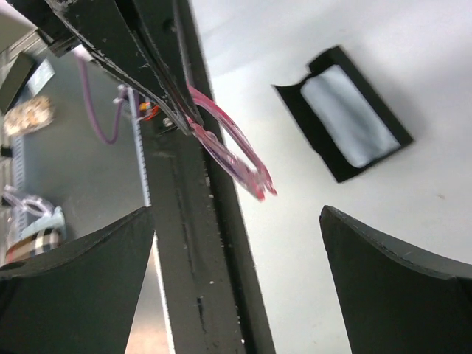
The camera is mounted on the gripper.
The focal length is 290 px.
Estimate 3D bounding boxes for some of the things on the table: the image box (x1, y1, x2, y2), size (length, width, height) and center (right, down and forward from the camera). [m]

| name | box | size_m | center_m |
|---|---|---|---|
| black rectangular pouch | [275, 46, 413, 183] | [0.161, 0.098, 0.029] | [0.133, -0.083, 0.375] |

